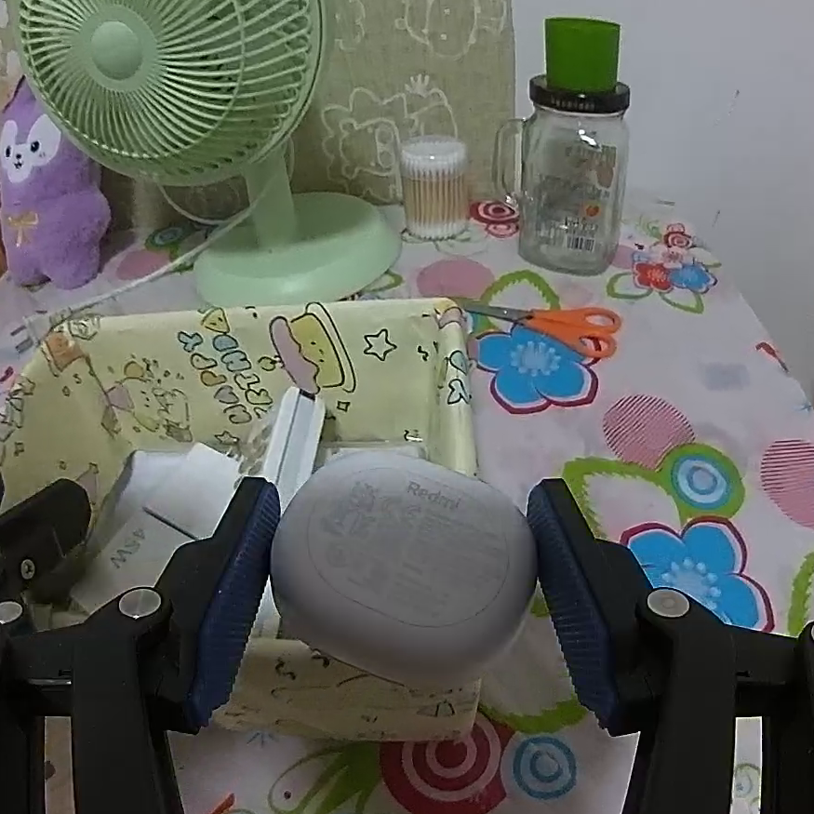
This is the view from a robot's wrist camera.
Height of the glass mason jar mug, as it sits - 131 mm
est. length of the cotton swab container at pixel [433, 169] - 87 mm
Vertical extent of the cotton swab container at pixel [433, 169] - 74 mm
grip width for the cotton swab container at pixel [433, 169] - 54 mm
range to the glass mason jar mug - 371 mm
